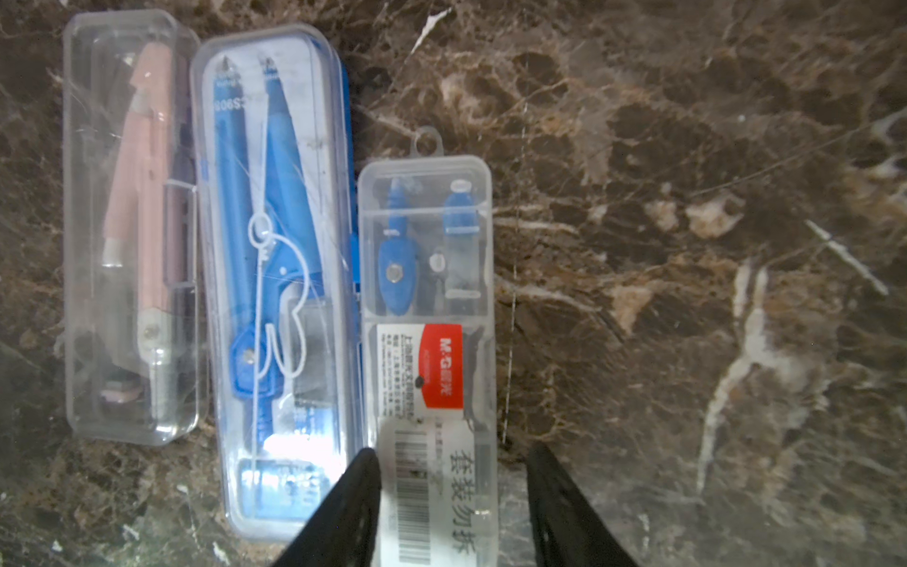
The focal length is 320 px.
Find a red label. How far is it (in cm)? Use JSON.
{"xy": [443, 367], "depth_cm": 9.4}
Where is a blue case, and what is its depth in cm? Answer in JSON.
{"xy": [275, 275], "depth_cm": 10.3}
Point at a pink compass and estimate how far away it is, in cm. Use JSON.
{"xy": [129, 225], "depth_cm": 11.5}
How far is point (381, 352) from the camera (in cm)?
9.7
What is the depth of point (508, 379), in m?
0.110
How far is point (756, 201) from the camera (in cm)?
9.8
